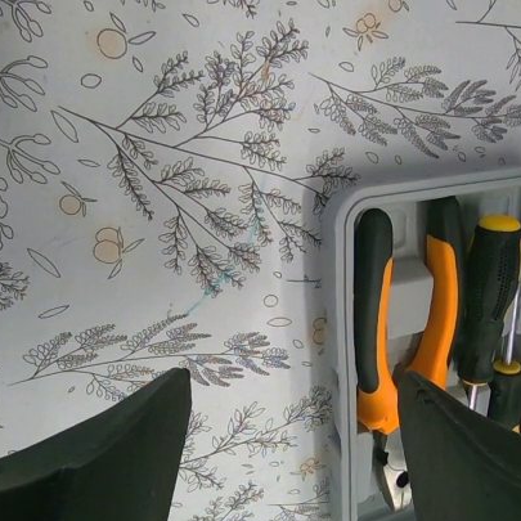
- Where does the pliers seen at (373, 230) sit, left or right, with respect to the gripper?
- Right
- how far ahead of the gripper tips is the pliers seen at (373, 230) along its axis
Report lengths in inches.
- About 2.8 inches
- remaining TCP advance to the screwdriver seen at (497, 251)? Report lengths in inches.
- About 3.1 inches
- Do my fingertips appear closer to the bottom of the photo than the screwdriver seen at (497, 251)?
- Yes
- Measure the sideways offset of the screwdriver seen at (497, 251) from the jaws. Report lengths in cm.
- Right: 8.8 centimeters
